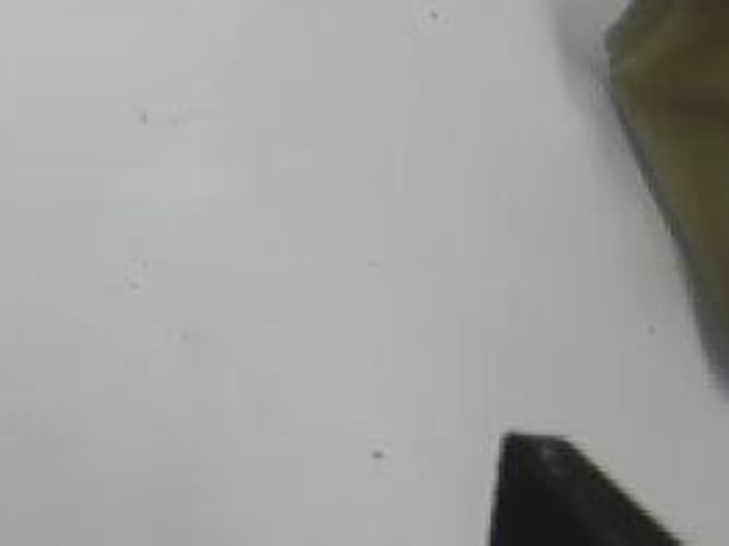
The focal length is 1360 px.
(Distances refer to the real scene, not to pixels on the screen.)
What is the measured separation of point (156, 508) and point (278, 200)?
0.114 metres

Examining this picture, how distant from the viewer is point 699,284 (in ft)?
1.449

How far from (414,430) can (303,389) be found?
33 mm

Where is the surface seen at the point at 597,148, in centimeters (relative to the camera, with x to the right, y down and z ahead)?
(7.8, -4.2, 47.1)

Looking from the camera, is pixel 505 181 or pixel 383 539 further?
pixel 505 181

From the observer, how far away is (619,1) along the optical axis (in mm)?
515

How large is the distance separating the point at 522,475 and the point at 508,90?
1.245ft

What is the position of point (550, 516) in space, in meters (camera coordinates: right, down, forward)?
(0.013, 0.018, 0.104)

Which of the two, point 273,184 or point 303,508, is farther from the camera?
point 273,184

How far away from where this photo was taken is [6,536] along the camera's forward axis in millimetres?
362

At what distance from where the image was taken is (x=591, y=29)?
1.658 feet

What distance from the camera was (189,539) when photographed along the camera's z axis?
369mm

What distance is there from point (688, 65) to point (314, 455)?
6.96 inches

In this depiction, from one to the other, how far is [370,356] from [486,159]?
0.090 m

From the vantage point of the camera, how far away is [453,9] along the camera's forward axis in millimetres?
503

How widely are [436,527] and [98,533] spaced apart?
91 mm

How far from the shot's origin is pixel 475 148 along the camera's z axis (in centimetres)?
46.4

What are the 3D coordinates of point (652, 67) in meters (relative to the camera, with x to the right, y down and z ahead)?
(0.094, -0.068, 0.462)

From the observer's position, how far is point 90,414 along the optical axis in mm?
386

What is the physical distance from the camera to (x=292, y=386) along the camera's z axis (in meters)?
0.400

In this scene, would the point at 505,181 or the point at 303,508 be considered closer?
the point at 303,508
